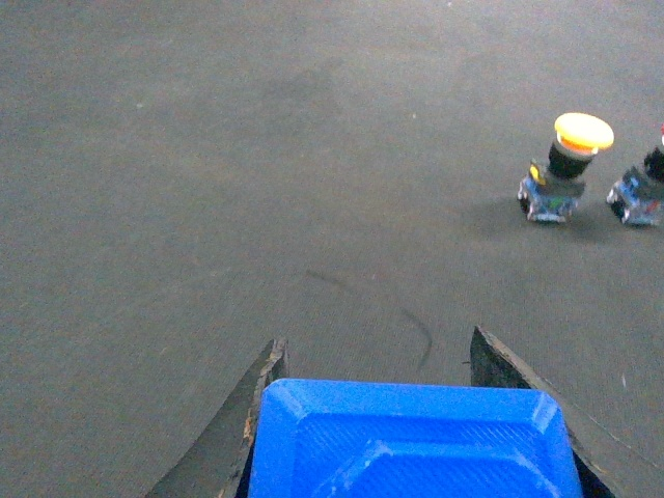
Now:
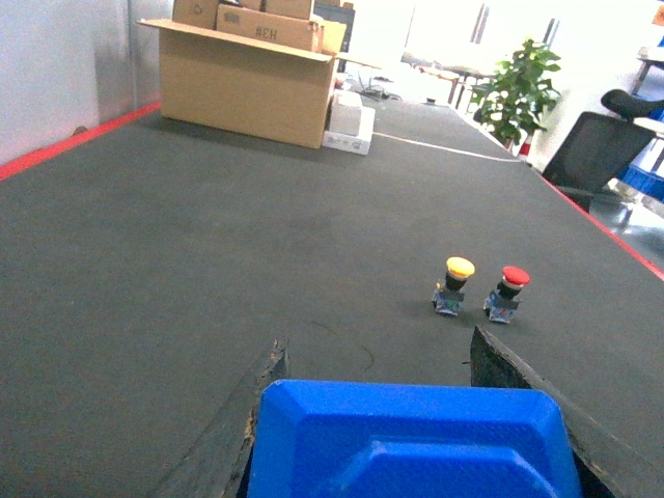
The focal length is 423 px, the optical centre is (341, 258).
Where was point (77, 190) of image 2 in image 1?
out of view
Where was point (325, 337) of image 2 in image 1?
[333, 304]
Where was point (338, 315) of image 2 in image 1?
[355, 251]
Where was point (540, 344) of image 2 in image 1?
out of view
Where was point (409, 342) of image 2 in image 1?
[492, 292]
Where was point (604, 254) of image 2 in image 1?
out of view
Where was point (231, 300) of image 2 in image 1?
[156, 247]
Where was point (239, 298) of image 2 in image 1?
[171, 241]
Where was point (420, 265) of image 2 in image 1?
[484, 133]
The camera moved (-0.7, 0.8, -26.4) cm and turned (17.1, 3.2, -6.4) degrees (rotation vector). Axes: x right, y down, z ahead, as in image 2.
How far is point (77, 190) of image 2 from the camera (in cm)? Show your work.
In image 1: out of view, so can't triangulate
Estimated depth ≈ 72.1 cm
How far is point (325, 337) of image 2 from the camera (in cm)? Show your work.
In image 1: (333, 304)
Lens distortion: small
With the camera's turn undone = (333, 304) rotated by (-17.1, -3.2, 6.4) degrees = (295, 438)
Disparity in y = 438 - 337 = 101 px
Pixels from centre = 438 - 258 = 180 px
Depth = (focal length · move down - pixels from centre · move ahead) / disparity = (423 · 0.8 - 180 · (-26.4)) / 101 = (338.4 - (-4752)) / 101 = 5090.4 / 101 = 50.4 cm
